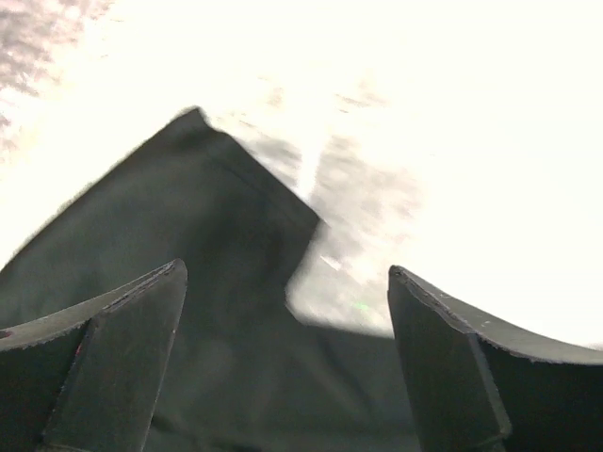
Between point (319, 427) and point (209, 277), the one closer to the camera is point (209, 277).
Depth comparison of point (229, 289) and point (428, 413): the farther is point (229, 289).
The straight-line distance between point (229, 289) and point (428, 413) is 16.4cm.
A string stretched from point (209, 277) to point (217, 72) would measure 12.6cm.
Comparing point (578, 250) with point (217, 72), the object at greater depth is point (578, 250).
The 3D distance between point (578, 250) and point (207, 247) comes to 32.9cm.
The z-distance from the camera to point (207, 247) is 23.4cm.
